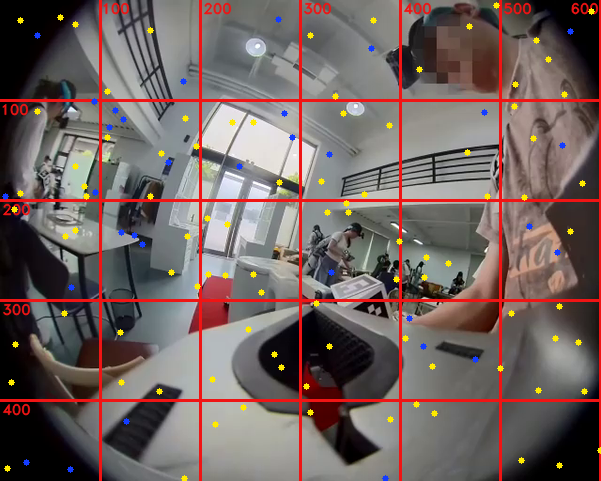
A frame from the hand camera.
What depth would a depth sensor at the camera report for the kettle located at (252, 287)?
Roughly 0.19 m.

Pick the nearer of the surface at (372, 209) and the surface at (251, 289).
The surface at (251, 289).

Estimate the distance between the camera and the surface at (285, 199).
Roughly 2.69 m.

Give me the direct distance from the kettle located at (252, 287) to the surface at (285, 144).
Roughly 4.35 m.

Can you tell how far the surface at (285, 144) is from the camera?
Roughly 3.56 m.

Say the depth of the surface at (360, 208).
Roughly 3.49 m.

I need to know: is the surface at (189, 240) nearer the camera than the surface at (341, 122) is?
Yes.

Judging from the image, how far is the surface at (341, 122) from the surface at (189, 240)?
Roughly 5.03 m.

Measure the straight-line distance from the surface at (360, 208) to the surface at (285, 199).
Roughly 1.96 m.

